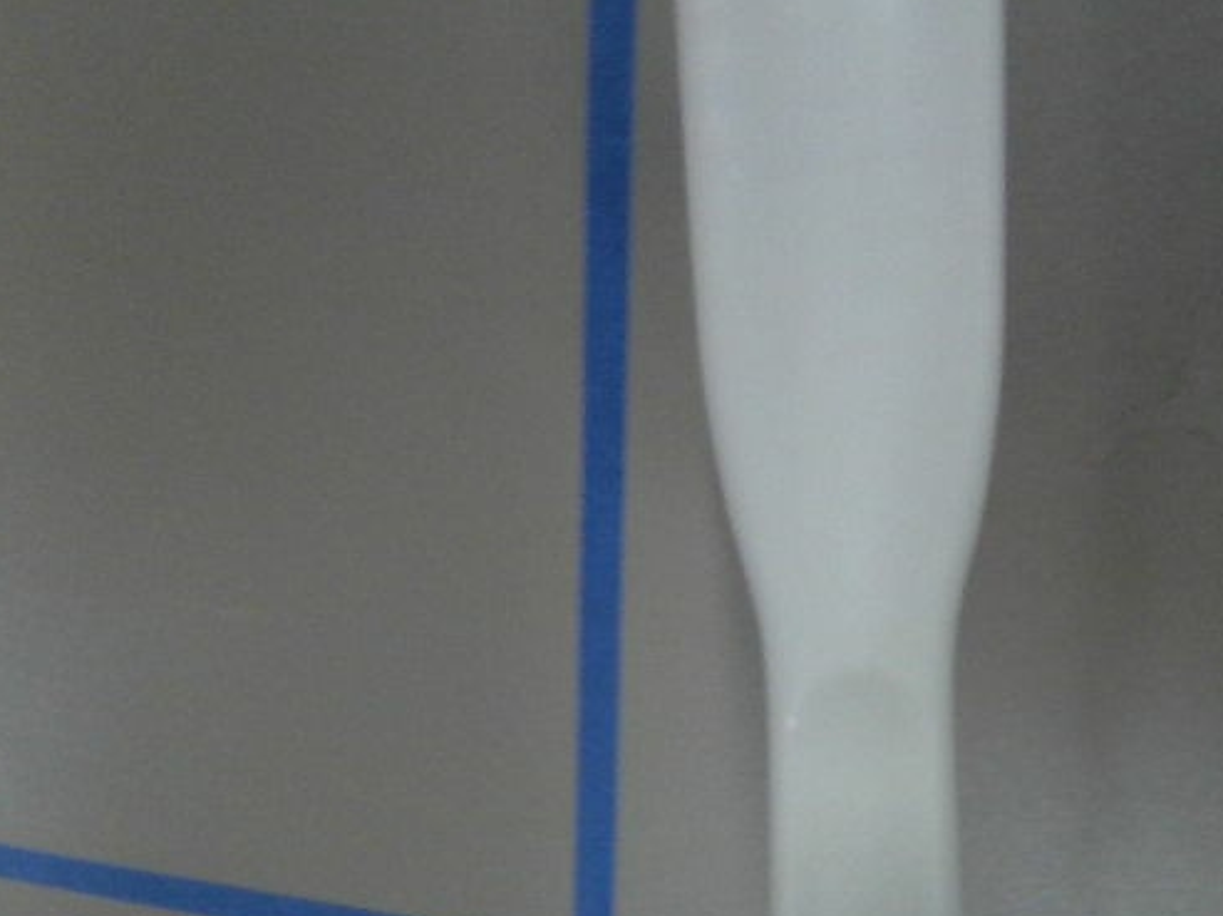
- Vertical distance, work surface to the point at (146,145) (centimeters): 0.0
